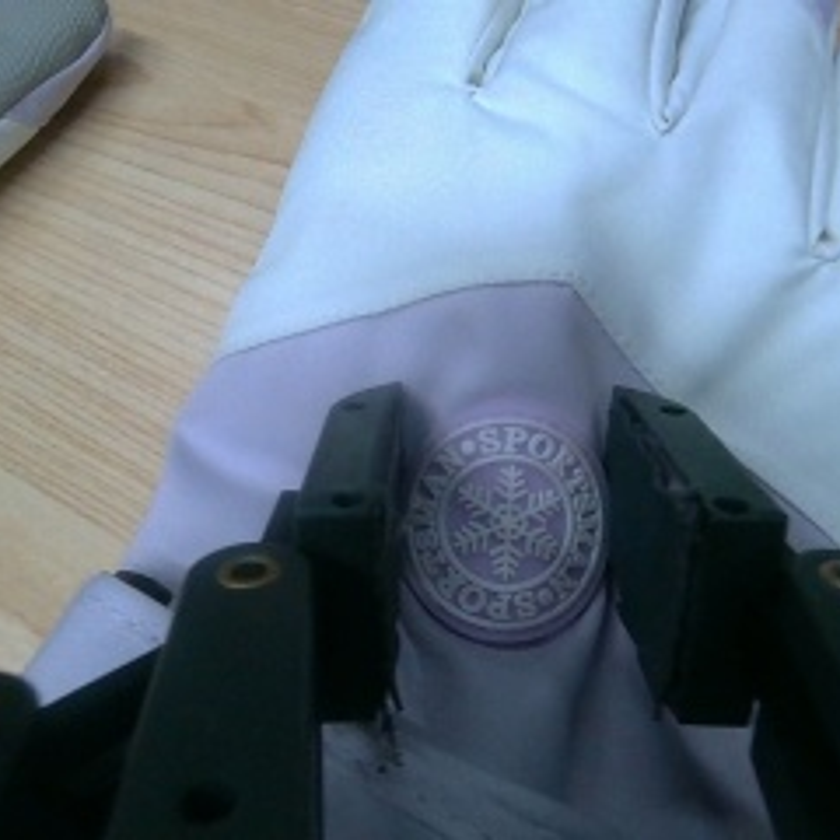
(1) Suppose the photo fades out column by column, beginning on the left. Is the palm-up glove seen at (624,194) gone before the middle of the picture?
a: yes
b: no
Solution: b
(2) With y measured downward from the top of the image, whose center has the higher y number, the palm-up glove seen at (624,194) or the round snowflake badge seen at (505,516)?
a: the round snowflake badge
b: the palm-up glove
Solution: a
